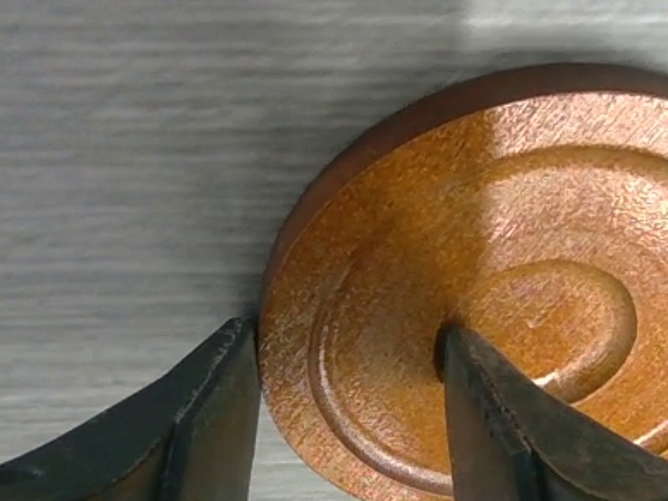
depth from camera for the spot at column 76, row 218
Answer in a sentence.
The camera sees the spot at column 76, row 218 at a depth of 5.3 inches.
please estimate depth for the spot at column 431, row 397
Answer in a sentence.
The camera sees the spot at column 431, row 397 at a depth of 6.0 inches.
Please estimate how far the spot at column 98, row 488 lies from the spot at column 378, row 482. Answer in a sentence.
As the crow flies, the spot at column 98, row 488 to the spot at column 378, row 482 is 4.2 inches.
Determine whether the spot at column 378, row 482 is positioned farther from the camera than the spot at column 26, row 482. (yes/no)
Yes.
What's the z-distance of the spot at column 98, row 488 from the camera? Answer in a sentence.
The camera is separated from the spot at column 98, row 488 by 2.6 inches.
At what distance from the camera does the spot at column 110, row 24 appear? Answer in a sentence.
Along the camera's viewing axis, the spot at column 110, row 24 is 4.6 inches out.
